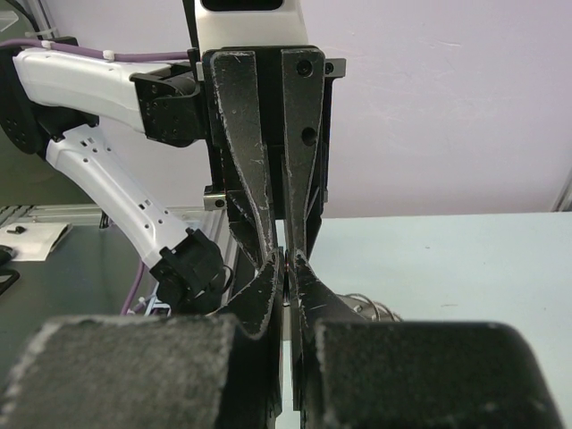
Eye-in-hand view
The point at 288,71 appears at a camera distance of 17.0cm.
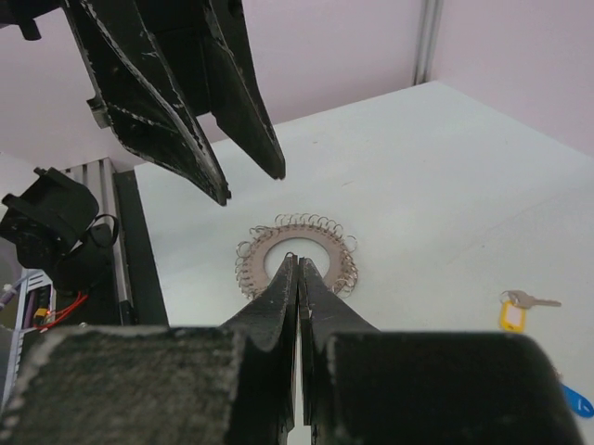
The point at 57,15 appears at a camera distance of 53.4cm.
